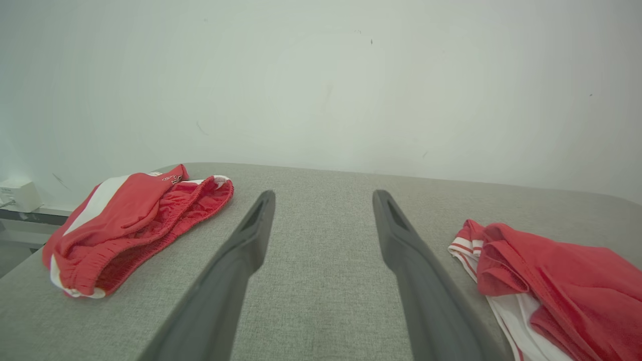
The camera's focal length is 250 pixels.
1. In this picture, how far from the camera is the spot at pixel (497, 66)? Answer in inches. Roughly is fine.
The camera's distance to the spot at pixel (497, 66) comes out to 21 in.
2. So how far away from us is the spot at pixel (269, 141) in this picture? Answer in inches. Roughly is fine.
The spot at pixel (269, 141) appears at a camera distance of 24 in.
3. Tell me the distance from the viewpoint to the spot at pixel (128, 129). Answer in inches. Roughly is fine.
The estimated depth of the spot at pixel (128, 129) from the camera is 24 in.
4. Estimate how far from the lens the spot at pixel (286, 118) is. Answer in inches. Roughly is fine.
From where the picture was taken, the spot at pixel (286, 118) is about 23 in away.
